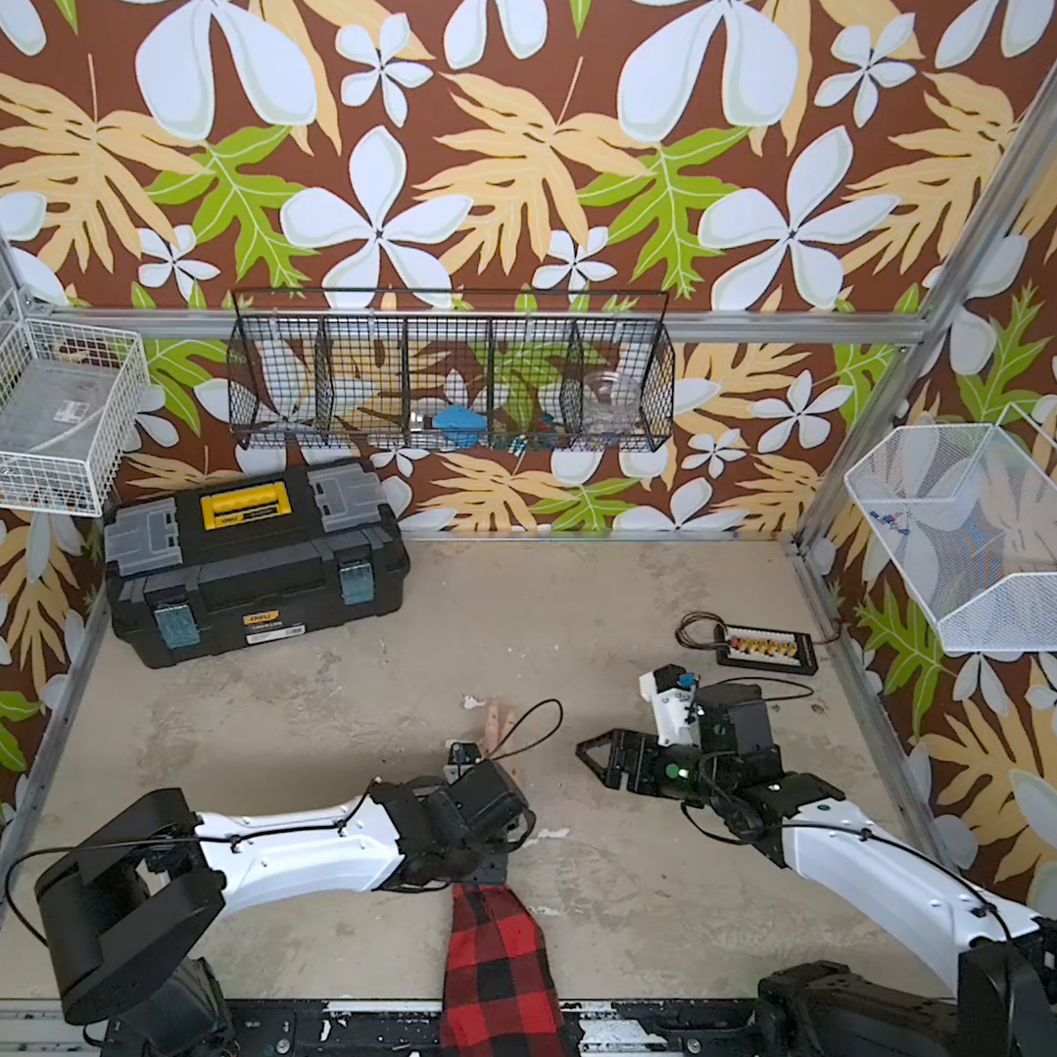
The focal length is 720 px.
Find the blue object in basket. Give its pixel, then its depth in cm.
(463, 428), 95.4 cm
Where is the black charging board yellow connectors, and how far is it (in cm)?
(748, 647), 106.6 cm
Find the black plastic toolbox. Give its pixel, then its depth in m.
(255, 560), 0.970 m
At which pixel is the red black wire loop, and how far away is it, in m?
(720, 641), 1.082 m
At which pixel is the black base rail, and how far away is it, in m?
(156, 1044), 0.611 m
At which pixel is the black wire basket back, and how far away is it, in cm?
(374, 366), 99.9 cm
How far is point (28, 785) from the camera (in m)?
0.996
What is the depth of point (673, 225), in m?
0.867
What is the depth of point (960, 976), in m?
0.439
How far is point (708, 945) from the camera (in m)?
0.827
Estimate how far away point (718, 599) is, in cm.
116.0
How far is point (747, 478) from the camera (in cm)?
117.2
